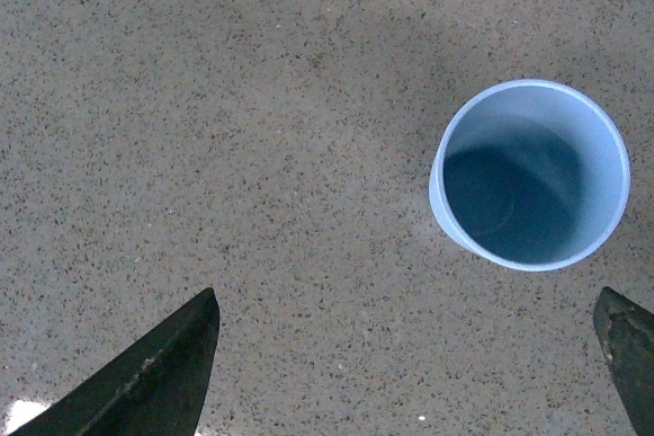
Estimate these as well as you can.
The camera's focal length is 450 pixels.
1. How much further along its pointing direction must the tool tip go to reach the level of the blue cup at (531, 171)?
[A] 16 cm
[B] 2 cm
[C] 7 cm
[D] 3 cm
A
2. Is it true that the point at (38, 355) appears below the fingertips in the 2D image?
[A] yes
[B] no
A
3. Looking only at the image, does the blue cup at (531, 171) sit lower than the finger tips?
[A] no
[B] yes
A
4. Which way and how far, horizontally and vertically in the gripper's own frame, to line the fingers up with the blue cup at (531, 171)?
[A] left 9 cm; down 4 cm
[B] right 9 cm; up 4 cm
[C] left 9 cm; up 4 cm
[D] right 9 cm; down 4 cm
D
